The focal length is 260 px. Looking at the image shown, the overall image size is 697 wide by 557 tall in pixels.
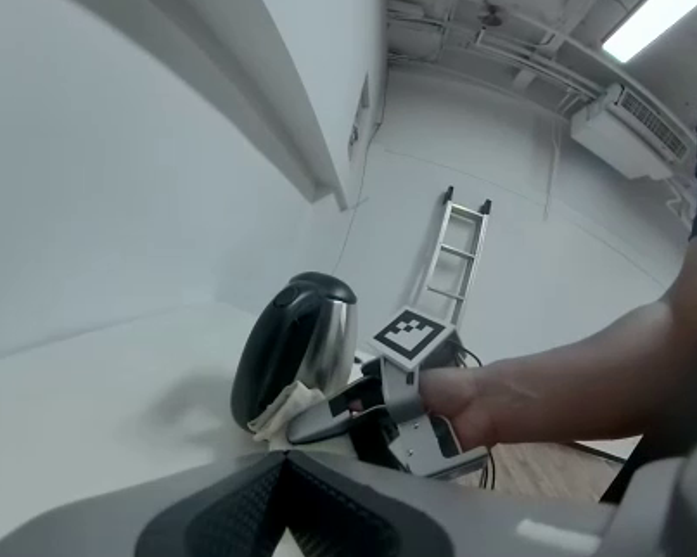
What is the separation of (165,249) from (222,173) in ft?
0.929

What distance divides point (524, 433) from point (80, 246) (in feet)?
2.067

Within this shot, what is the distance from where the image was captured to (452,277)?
2363 mm

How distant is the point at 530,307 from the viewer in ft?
7.505

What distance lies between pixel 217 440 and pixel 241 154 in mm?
780

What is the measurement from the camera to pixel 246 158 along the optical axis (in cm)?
77.8

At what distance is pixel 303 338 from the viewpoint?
286mm

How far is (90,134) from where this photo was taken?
0.897 ft

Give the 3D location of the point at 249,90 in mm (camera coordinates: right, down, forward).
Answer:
(-255, -561, 669)

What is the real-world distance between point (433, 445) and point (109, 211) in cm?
57.9

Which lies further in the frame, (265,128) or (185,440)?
(265,128)

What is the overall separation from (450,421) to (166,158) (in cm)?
65.0

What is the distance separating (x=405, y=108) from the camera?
2.321 m

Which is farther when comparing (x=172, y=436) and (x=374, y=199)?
(x=374, y=199)

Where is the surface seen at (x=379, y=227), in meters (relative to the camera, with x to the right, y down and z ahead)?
(0.275, -0.448, 2.355)

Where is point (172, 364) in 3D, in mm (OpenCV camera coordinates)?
(-301, 141, 364)

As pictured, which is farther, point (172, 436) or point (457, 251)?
point (457, 251)

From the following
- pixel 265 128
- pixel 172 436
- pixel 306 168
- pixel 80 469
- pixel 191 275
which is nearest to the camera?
pixel 80 469

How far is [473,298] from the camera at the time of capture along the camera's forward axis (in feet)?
7.614

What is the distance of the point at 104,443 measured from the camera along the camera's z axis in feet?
0.536

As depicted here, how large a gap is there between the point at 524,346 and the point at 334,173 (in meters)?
2.277

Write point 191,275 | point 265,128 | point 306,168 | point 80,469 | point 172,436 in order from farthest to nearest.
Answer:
point 306,168 → point 265,128 → point 191,275 → point 172,436 → point 80,469

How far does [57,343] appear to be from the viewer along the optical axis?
263mm
